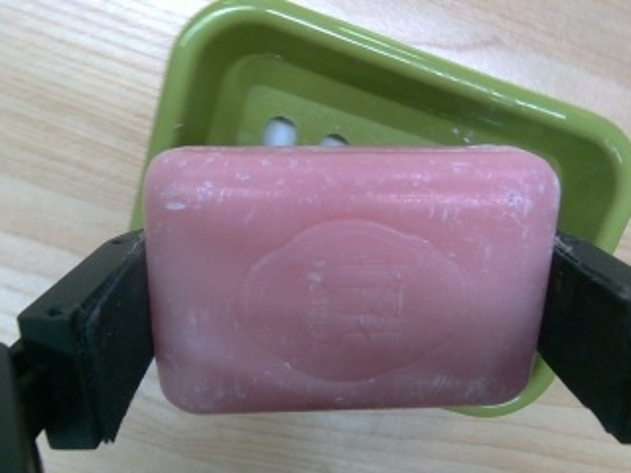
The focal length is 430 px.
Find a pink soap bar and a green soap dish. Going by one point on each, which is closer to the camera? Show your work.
Pink soap bar: pixel (348, 261), depth ≈ 6.6 cm
Green soap dish: pixel (269, 62), depth ≈ 12.0 cm
Depths: 6.6 < 12.0
Answer: pink soap bar
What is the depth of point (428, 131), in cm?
12.4
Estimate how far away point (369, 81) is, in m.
0.11
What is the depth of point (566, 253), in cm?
7.5
